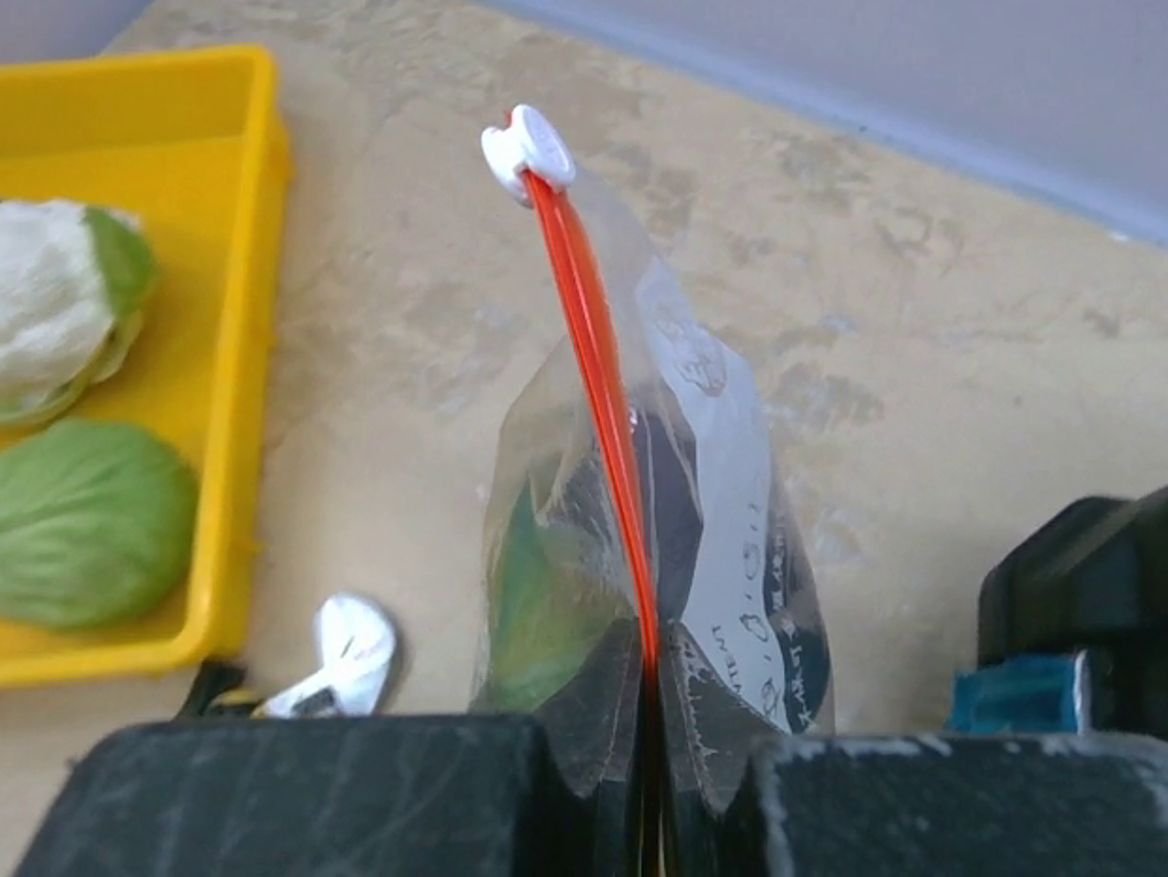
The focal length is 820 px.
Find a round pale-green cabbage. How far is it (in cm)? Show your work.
Pixel: (78, 520)
Endpoints: (75, 418), (75, 631)
Size in the image = 631 - 418 = 213 px
Physical size ≈ 9.7 cm
Distance from the camera = focal length · physical size / size in the image = 820 · 9.7 / 213 = 37.3 cm
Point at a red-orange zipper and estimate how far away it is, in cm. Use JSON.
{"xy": [599, 360], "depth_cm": 13.5}
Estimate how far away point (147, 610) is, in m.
0.389
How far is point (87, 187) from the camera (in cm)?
52.6
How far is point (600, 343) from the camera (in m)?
0.136
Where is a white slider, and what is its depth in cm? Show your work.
Pixel: (529, 153)
Endpoints: (499, 179), (557, 135)
Size in the image = √((557 - 499)² + (179 - 135)²) = 73 px
Physical size ≈ 1.2 cm
Distance from the camera = focal length · physical size / size in the image = 820 · 1.2 / 73 = 13.5 cm
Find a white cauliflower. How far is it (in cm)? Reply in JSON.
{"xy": [31, 298], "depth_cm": 40.1}
